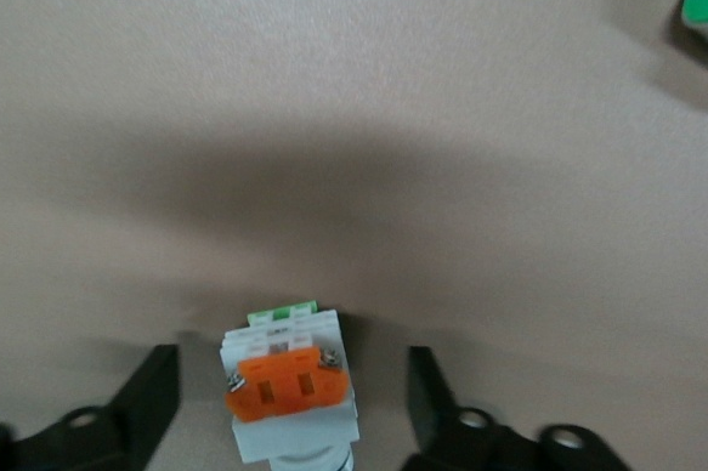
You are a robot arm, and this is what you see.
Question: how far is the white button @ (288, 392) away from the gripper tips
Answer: 0.021 m.

